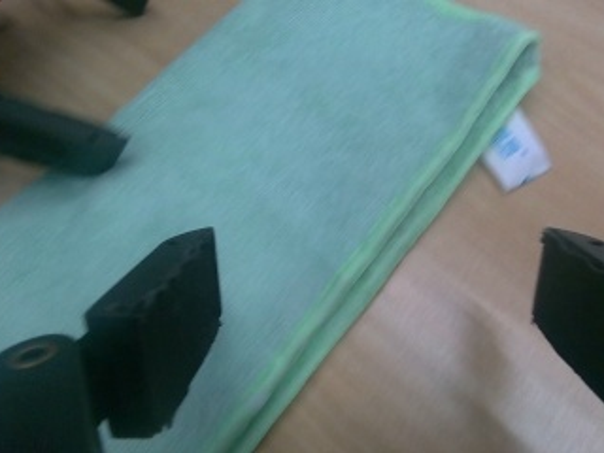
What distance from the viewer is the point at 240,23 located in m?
0.180

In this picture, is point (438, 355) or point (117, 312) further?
point (438, 355)

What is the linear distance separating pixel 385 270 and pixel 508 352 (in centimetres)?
4.4

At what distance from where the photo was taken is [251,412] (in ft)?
0.379

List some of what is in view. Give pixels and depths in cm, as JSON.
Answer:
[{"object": "label", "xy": [516, 150], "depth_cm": 14.4}, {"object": "green cloth", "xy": [282, 161], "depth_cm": 14.8}]

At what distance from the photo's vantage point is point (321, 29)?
0.172m

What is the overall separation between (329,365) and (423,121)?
0.090 meters

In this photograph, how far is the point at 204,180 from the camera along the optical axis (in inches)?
5.87

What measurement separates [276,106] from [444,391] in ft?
0.377

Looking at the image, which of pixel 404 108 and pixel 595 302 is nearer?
pixel 595 302

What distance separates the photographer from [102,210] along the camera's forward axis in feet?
0.488

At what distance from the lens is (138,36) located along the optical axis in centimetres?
19.9

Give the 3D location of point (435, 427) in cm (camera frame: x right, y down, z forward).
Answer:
(3.7, 5.6, 11.1)

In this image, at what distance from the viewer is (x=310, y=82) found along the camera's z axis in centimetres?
16.1

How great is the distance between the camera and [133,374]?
0.216 feet

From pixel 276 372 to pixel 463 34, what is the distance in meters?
0.142

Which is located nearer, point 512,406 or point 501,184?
point 512,406

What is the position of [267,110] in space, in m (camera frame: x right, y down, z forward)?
(-0.013, -0.044, 0.158)
